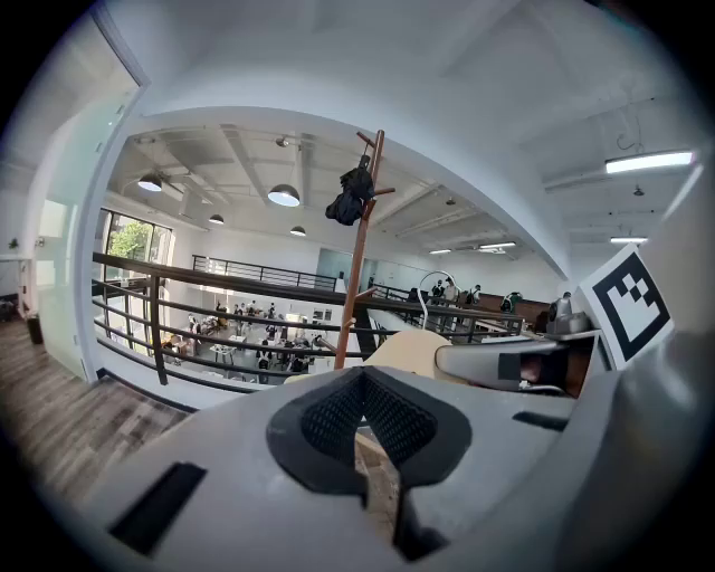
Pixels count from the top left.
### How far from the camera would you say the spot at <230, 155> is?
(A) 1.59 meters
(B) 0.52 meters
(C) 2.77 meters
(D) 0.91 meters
C

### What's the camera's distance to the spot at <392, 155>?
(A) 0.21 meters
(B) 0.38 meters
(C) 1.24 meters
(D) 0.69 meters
C

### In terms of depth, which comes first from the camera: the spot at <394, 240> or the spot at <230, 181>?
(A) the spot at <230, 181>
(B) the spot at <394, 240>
A

